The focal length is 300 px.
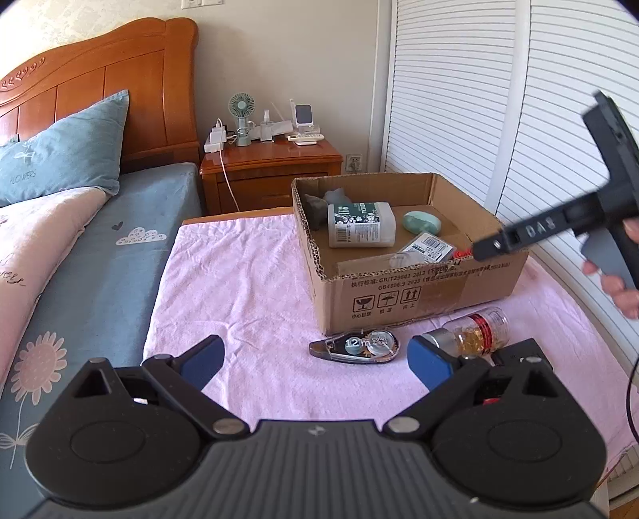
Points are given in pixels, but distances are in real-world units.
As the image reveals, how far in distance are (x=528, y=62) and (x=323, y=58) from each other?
0.897 m

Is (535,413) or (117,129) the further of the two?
(117,129)

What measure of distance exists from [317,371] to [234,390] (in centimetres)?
7.8

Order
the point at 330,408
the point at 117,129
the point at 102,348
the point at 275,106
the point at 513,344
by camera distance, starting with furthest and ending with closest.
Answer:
the point at 275,106 > the point at 117,129 > the point at 102,348 > the point at 513,344 > the point at 330,408

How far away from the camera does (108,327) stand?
0.388m

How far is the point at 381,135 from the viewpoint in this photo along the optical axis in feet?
4.348

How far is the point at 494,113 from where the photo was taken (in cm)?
62.5

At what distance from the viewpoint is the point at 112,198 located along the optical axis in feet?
2.475

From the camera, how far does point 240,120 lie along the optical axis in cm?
100.5

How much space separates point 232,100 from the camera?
95.0cm

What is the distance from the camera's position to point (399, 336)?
0.960ft

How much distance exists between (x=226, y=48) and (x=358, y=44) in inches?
22.64

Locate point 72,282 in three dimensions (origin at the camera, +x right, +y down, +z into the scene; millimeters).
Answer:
(-502, 30, 460)

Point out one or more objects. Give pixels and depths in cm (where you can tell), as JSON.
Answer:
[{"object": "clear labelled case", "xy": [427, 250]}, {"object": "correction tape", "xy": [356, 345], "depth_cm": 27.2}, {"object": "wooden nightstand", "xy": [272, 172], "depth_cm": 93.3}, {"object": "bed", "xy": [80, 248], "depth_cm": 55.5}, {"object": "cardboard box", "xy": [419, 288], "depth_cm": 27.4}]

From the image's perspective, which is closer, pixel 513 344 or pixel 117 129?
pixel 513 344

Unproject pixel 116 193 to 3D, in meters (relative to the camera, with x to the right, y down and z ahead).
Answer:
(-0.618, -0.231, 0.751)

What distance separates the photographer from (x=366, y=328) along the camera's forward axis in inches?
11.52

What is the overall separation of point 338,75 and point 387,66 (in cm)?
23.9
